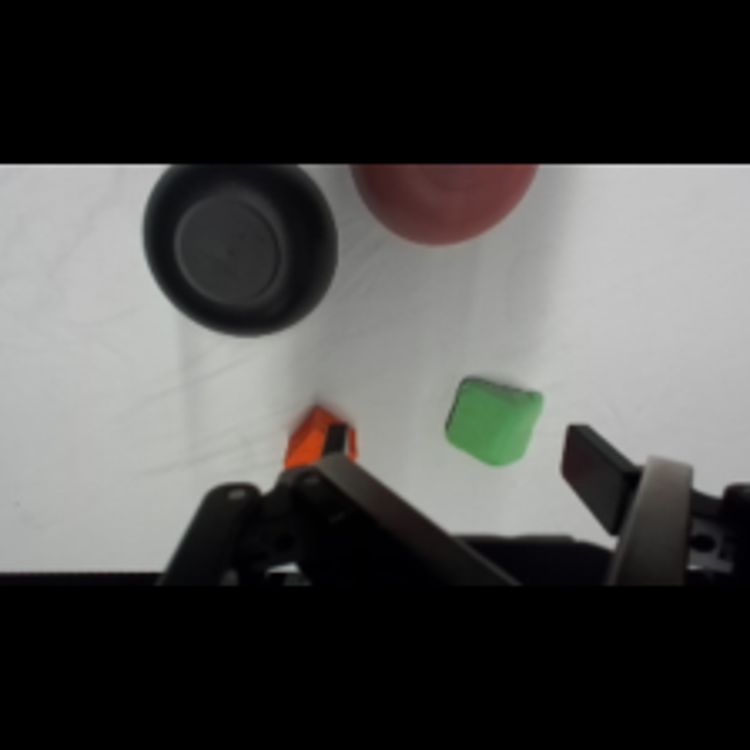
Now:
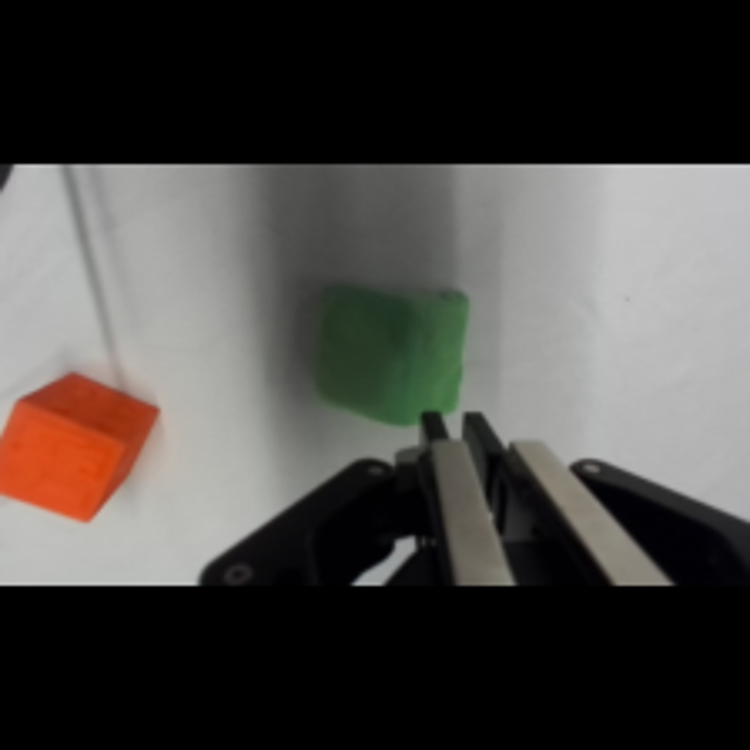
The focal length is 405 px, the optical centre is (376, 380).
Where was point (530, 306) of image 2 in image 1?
[574, 405]
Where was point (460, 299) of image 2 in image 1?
[539, 396]
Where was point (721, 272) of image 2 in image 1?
[694, 401]
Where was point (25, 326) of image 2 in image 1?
[303, 380]
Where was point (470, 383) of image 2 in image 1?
[529, 441]
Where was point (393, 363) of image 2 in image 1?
[496, 434]
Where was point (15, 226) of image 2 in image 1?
[314, 331]
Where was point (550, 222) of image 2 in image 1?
[596, 362]
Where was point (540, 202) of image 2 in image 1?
[593, 351]
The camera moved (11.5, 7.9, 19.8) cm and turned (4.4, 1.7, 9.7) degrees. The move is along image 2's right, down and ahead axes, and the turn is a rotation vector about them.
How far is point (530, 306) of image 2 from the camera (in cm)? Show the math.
In image 1: (574, 405)
Lens distortion: small
Corrected for the turn = (574, 405) rotated by (-4.4, -1.7, -9.7) degrees = (564, 403)
Parallax in y = 403 - 306 = 97 px
Pixels from centre = 403 - 380 = 23 px
Depth = (focal length × move down - pixels from centre × move ahead) / parallax = (405 × 7.9 - 23 × 19.8) / 97 = (3199.5 - 455.4) / 97 = 2744.1 / 97 = 28.3 cm
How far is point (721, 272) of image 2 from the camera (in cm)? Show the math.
In image 1: (694, 401)
Lens distortion: small
Corrected for the turn = (694, 401) rotated by (-4.4, -1.7, -9.7) degrees = (677, 379)
Parallax in y = 379 - 272 = 107 px
Pixels from centre = 379 - 380 = -1 px
Depth = (focal length × move down - pixels from centre × move ahead) / parallax = (405 × 7.9 - (-1) × 19.8) / 107 = (3199.5 - (-19.8)) / 107 = 3219.3 / 107 = 30.1 cm
